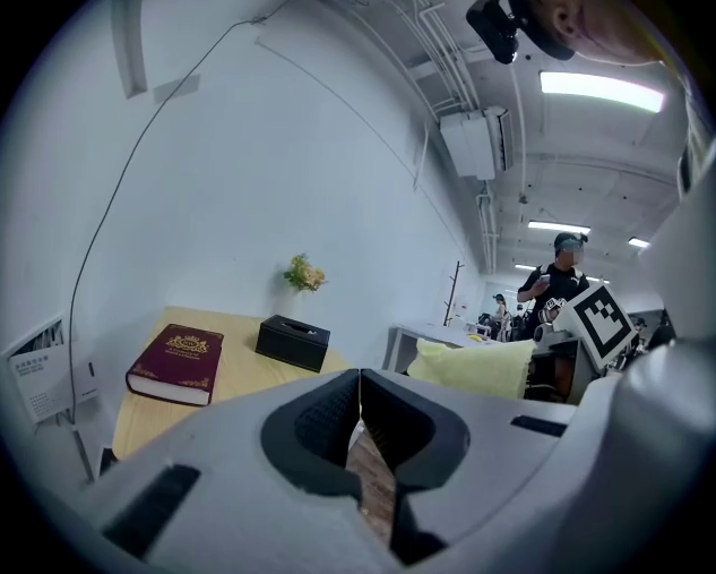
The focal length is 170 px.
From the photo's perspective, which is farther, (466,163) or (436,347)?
(466,163)

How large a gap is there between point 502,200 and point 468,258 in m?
1.617

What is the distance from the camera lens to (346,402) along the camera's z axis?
8.9 cm

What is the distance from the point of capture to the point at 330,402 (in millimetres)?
77

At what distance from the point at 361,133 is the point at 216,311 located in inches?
54.06

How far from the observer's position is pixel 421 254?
1.806m

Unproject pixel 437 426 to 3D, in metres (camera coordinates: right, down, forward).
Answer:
(0.029, 0.052, 0.049)

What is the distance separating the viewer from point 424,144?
1487 mm

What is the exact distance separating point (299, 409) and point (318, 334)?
47.4 cm

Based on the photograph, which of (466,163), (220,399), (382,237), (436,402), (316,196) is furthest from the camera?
(466,163)

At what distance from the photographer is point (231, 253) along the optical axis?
0.595 meters

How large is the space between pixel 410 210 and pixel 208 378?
1.751m

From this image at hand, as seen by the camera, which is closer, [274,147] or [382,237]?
[274,147]

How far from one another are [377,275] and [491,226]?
3545 mm

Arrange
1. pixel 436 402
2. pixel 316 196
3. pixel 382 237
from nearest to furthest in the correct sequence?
1. pixel 436 402
2. pixel 316 196
3. pixel 382 237

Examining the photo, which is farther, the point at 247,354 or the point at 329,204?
the point at 329,204

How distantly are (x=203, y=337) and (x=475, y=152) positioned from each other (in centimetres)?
289.6

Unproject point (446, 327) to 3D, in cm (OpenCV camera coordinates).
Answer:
(110.9, 51.4, 198.2)

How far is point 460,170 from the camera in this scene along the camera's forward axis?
6.506ft

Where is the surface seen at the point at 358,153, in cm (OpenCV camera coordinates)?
(0.1, -88.9, 96.6)

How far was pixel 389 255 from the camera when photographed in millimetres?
1371

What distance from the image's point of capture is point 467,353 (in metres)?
0.148

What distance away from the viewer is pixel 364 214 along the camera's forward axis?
109.8cm
